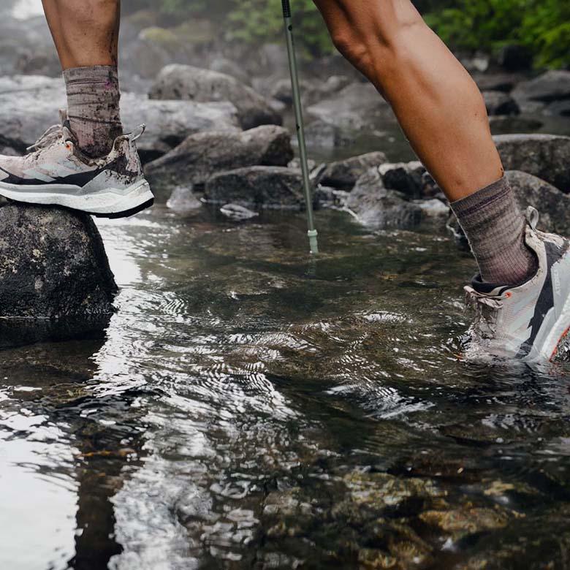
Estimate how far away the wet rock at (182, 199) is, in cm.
582.4
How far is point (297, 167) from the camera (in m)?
7.562
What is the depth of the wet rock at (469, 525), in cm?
140.7
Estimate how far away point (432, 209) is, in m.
5.500
